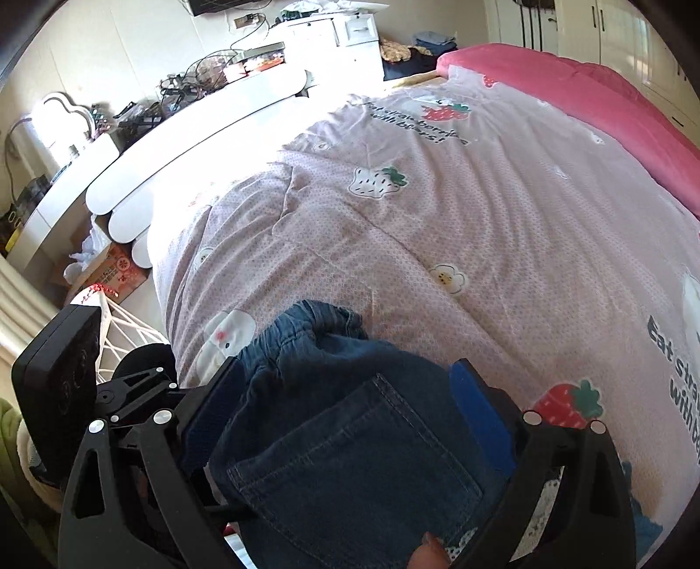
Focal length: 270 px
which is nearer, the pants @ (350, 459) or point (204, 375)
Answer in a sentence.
The pants @ (350, 459) are in front.
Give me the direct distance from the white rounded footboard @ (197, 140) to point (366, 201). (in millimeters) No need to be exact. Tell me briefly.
Roughly 1106 mm in a straight line.
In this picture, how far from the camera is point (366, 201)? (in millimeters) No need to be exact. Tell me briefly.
About 279 mm.
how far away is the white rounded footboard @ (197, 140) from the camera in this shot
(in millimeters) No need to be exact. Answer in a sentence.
Its depth is about 927 mm.
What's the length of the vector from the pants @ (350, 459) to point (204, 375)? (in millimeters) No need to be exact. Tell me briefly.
156 mm
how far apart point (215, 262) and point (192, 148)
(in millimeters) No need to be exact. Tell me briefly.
Somewhere around 1053 mm.
